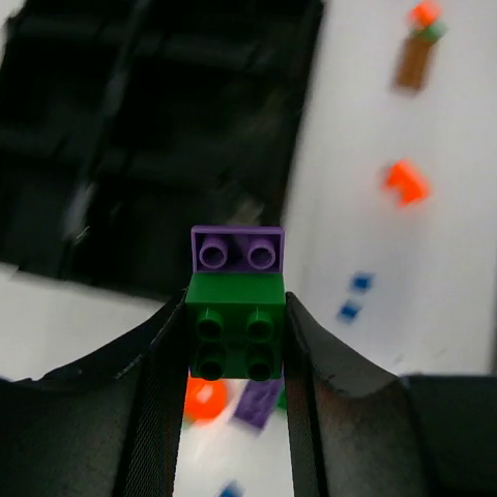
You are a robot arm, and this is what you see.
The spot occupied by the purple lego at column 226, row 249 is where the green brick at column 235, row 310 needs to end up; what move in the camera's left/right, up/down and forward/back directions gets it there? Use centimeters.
0.4 cm left, 1.9 cm up and 1.0 cm forward.
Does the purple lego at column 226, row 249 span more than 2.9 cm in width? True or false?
False.
